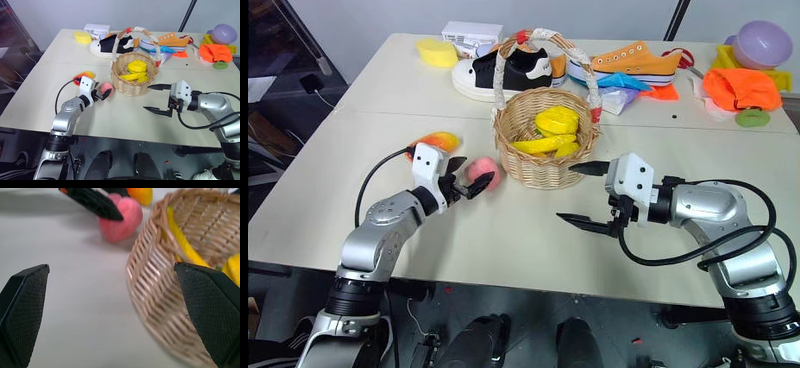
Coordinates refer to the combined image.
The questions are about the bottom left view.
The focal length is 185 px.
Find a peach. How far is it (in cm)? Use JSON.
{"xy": [125, 217], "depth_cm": 25.7}
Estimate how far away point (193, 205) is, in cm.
25.8
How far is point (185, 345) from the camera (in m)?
0.18
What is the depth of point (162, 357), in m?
0.19
